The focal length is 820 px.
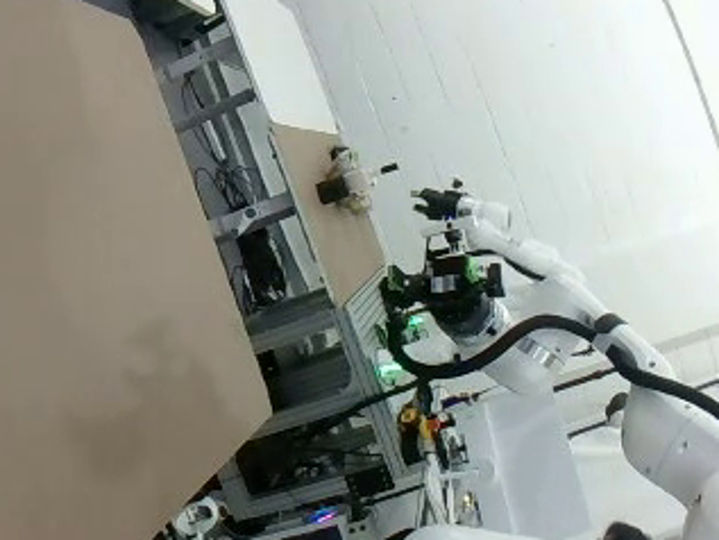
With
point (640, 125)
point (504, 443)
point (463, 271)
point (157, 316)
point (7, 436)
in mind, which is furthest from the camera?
point (640, 125)

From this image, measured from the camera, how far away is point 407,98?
407.8 centimetres

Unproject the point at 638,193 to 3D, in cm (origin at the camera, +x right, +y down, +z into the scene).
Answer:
(134.3, -39.0, 380.9)

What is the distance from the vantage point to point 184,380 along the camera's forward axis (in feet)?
2.957

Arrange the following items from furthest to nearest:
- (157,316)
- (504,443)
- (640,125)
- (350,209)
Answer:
(640,125) > (350,209) > (504,443) > (157,316)

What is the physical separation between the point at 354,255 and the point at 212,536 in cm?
201.8

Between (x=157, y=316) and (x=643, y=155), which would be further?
(x=643, y=155)

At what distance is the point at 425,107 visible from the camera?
13.303 feet

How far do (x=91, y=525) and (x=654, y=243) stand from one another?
3.589m

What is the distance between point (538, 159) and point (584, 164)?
0.222 meters

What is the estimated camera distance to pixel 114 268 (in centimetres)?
82.7

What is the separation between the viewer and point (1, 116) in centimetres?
70.2

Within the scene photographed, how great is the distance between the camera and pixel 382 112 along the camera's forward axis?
411.1 cm

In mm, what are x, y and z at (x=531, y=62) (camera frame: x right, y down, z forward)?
(850, -1030, 3910)

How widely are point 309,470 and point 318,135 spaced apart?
1343 millimetres

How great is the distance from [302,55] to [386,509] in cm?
207.8

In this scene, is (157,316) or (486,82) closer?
(157,316)

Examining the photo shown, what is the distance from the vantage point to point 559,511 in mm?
2669

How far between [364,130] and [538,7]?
3.541 ft

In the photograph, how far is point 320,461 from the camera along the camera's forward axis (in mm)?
3018

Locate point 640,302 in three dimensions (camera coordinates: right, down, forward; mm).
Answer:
(1366, 130, 3829)

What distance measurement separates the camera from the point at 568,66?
3.865 metres

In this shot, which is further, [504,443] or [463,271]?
[504,443]
